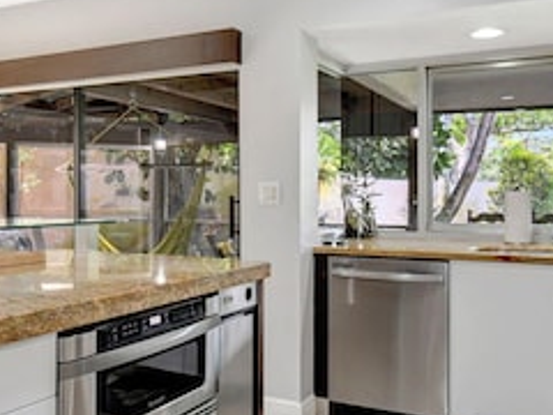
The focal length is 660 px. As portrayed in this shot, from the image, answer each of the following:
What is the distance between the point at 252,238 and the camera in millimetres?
3524

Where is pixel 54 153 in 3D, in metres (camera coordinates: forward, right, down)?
(4.49, -1.56, -0.38)

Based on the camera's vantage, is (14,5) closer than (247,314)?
No

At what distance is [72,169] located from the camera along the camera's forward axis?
4.40 meters

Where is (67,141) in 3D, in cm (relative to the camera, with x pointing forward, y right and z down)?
(441, -143, -45)

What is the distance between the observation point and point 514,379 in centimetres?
314

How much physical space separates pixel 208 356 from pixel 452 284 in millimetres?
1493

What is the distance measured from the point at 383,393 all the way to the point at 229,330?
1357 millimetres

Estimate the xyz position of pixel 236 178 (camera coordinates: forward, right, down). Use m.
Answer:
(3.70, -0.24, -0.16)

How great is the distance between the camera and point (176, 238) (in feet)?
13.0

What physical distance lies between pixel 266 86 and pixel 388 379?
64.2 inches

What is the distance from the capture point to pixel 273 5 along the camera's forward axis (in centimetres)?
345

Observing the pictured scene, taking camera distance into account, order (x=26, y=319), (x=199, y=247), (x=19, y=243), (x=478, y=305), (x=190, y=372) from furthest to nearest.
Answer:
(x=199, y=247) > (x=478, y=305) > (x=19, y=243) > (x=190, y=372) > (x=26, y=319)

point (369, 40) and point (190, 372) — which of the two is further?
point (369, 40)

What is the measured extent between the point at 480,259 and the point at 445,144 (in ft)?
3.21

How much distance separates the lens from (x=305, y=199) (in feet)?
11.2

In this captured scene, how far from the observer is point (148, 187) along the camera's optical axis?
4.12 meters

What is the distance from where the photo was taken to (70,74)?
13.0 feet

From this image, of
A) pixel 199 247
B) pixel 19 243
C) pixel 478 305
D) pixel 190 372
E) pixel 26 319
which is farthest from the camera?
pixel 199 247

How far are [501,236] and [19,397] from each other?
2970 millimetres

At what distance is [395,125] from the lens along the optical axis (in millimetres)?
4066

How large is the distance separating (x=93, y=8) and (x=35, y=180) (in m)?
1.35

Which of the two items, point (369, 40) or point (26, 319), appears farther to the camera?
point (369, 40)
